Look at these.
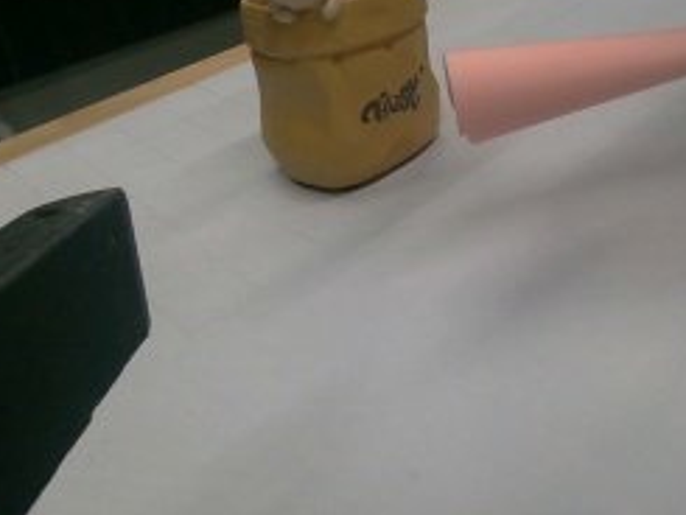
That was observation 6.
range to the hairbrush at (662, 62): 17.8 centimetres
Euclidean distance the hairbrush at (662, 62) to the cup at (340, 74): 11.9 centimetres
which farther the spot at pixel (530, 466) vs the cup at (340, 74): the cup at (340, 74)
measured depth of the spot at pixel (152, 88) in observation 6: 45.0 centimetres
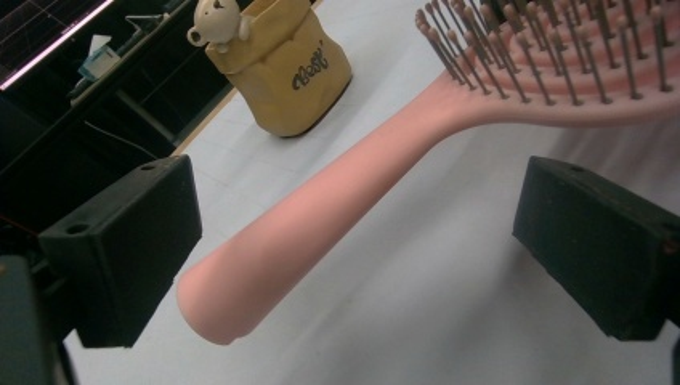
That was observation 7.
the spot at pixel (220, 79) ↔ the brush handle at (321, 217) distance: 175.8 centimetres
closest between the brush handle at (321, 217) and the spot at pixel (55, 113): the brush handle at (321, 217)
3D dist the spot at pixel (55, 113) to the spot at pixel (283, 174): 154.7 centimetres
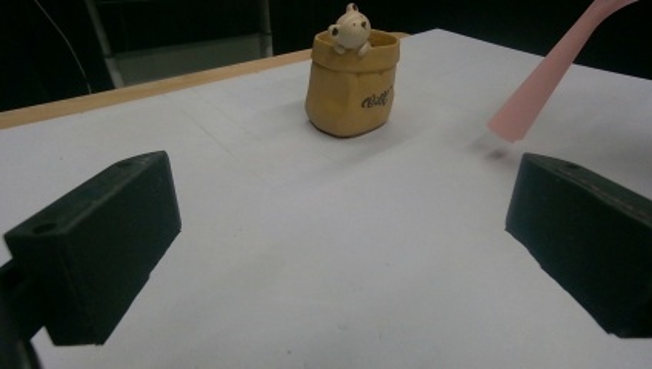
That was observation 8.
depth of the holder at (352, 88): 27.8 centimetres
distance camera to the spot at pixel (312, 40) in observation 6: 23.4 centimetres
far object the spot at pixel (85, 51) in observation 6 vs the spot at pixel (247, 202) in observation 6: the spot at pixel (85, 51) in observation 6
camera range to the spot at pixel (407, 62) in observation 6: 25.4 centimetres
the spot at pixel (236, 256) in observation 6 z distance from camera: 25.0 centimetres
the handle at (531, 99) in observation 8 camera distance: 25.0 centimetres
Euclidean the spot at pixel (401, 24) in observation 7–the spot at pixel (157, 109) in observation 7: 154.6 centimetres
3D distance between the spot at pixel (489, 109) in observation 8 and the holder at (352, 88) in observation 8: 18.0 centimetres
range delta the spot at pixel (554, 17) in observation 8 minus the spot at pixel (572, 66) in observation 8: 9.7 centimetres
